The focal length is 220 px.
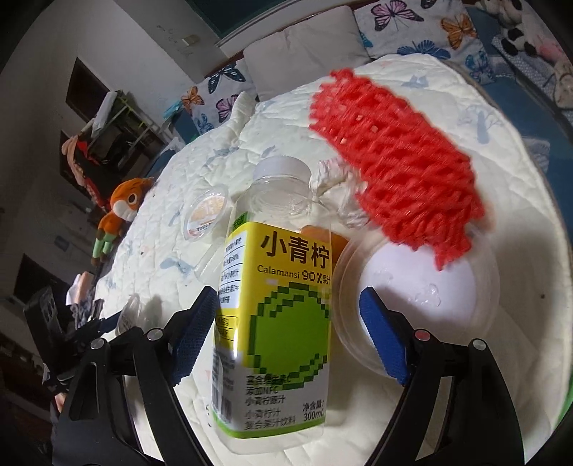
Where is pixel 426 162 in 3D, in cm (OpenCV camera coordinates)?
(5.3, -2.7, 7.0)

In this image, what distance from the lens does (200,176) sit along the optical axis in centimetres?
33.7

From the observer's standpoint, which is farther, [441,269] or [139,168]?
[139,168]

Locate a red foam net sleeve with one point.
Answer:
(394, 153)

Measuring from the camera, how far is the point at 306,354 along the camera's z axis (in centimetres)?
8.8

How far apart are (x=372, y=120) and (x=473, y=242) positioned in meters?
0.095

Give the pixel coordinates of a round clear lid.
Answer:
(424, 297)

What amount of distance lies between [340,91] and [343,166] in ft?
0.132

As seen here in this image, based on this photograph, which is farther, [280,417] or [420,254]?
[420,254]

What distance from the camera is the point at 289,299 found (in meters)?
0.093

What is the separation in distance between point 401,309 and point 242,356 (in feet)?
0.290

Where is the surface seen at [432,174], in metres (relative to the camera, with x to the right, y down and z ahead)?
(0.055, -0.022, 0.069)

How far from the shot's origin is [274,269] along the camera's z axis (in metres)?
0.093

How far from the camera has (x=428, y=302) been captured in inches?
3.97

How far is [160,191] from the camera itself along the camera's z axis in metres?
0.486

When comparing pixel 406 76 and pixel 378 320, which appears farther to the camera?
pixel 406 76

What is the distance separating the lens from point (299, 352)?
0.087 meters

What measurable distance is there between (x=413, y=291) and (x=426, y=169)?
0.239ft

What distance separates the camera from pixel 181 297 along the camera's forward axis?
0.217 meters
